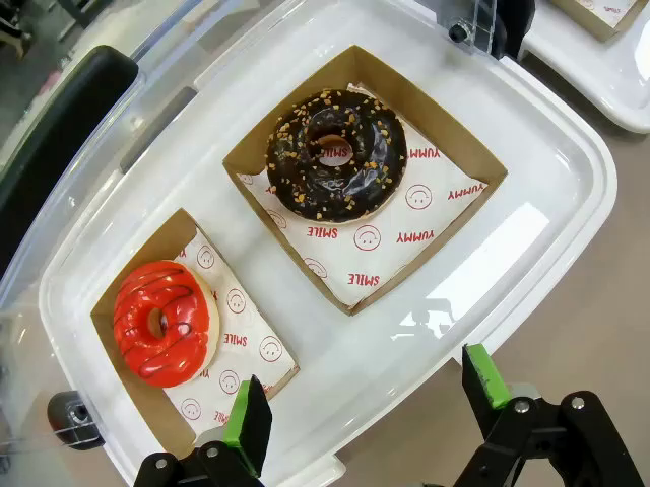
Q: Relative to the camera, is the red glazed donut at (164,323) nearer than the spot at (543,206)? Yes or no?
A: no
Q: Relative to the camera, is the spot at (531,443) nearer than the spot at (307,444)? Yes or no?
A: yes
Q: Relative to the camera, is the spot at (11,254) nearer than the spot at (344,161)? Yes or no?
A: yes
Q: 5in: is the spot at (377,247) farther than that from the camera? Yes or no?
A: yes
Q: How much distance separates the camera from the spot at (316,461)? In inches, please.
A: 8.4
